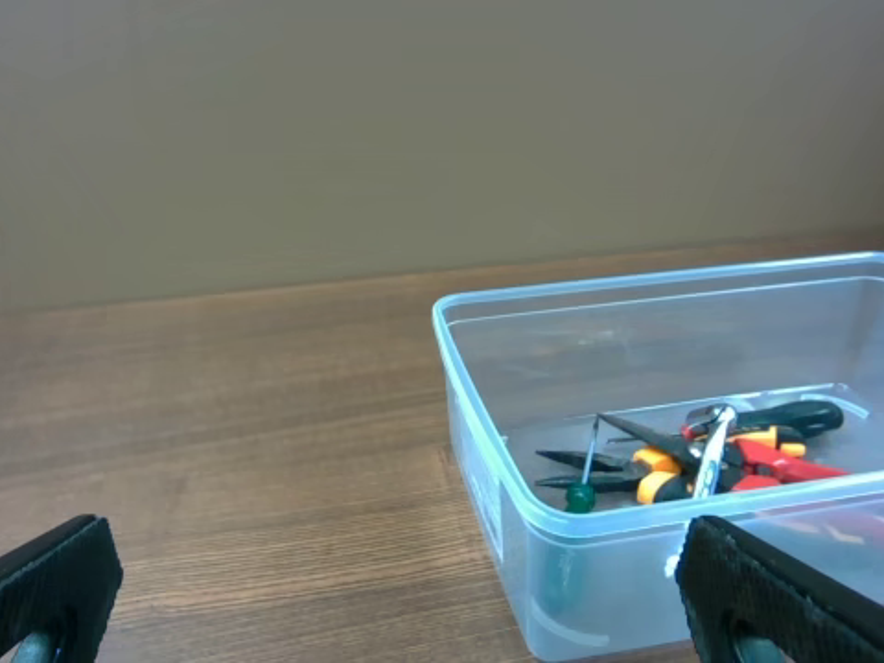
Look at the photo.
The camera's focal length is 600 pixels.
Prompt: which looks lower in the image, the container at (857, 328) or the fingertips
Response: the fingertips

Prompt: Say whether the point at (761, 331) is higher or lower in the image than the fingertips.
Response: higher

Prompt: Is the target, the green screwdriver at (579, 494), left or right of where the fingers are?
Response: right

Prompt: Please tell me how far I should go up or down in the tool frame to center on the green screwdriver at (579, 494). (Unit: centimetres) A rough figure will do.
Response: down: 14 centimetres

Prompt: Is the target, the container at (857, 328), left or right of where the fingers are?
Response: right

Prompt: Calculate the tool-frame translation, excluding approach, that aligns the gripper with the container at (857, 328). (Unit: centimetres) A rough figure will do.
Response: right: 30 centimetres / down: 10 centimetres

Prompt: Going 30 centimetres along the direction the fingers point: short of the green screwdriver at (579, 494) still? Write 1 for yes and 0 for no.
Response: 0

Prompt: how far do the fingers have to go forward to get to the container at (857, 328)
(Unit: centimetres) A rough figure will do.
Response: about 29 centimetres

